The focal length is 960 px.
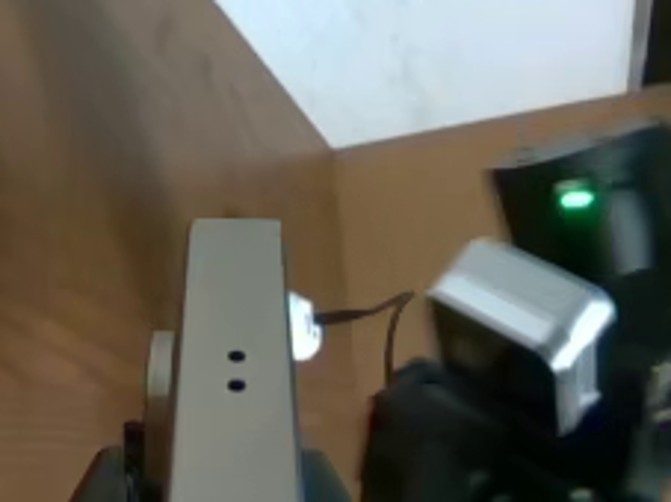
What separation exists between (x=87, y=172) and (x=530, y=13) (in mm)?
541

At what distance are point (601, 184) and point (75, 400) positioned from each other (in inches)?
11.45

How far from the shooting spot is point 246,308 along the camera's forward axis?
10.2 centimetres

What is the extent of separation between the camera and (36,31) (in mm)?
504

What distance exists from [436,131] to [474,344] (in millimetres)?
938

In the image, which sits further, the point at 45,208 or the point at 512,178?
the point at 45,208

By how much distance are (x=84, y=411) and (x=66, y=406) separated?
0.071 ft

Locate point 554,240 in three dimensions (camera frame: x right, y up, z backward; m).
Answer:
(0.074, 0.004, -0.339)

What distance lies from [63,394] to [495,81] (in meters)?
0.718

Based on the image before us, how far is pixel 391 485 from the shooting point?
287 mm

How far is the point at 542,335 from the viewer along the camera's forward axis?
0.246 metres

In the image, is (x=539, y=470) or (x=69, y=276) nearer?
(x=539, y=470)

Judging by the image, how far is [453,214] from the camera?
1146mm

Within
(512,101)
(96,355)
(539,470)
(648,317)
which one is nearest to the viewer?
(539,470)

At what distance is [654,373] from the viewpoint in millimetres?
319

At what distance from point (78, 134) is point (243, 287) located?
0.459 m

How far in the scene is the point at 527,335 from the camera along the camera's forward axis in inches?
9.73

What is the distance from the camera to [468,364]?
0.915 ft

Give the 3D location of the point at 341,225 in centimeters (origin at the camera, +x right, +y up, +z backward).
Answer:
(0.4, 3.2, -118.8)

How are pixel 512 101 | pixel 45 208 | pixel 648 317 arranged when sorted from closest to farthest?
pixel 648 317, pixel 45 208, pixel 512 101

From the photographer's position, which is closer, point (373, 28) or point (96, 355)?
point (96, 355)

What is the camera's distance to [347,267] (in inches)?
46.06

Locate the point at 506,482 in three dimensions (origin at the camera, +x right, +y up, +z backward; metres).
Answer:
(0.047, -0.065, -0.284)
